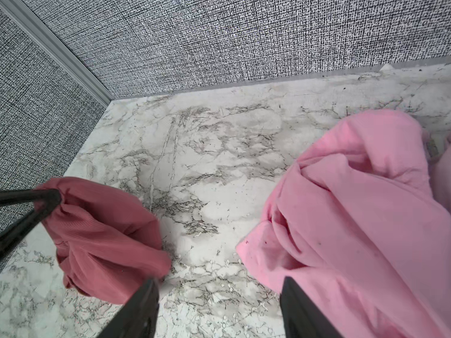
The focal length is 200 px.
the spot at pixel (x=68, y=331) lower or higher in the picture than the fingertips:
lower
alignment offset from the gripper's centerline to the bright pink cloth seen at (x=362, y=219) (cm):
right: 12, then down: 2
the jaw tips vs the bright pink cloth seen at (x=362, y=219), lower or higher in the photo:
lower
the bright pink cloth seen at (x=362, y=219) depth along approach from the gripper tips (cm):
7
